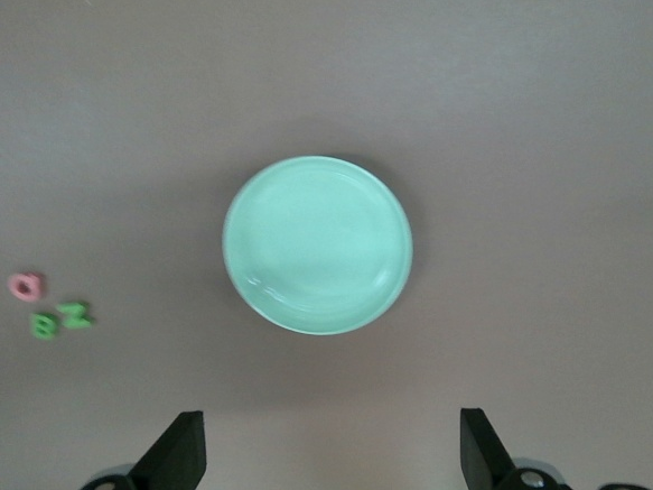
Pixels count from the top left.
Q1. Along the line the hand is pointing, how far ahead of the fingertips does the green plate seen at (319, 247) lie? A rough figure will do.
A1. 33 cm forward.

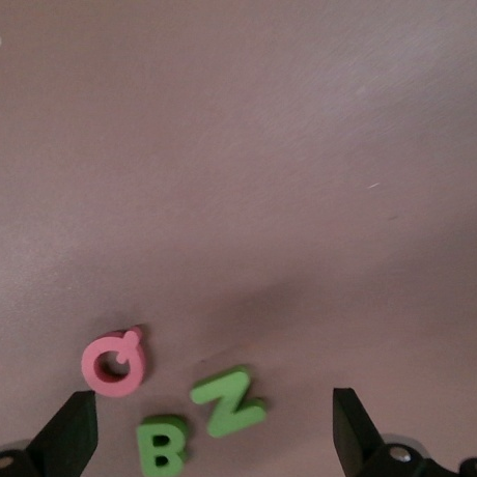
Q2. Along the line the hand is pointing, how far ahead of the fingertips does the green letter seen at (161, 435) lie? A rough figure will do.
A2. 5 cm forward.

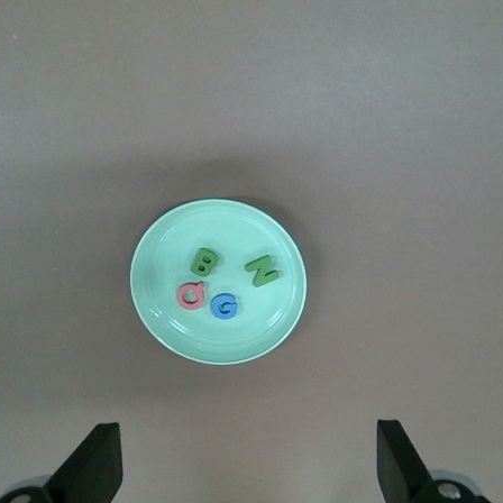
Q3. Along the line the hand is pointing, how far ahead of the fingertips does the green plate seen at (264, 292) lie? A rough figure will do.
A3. 35 cm forward.

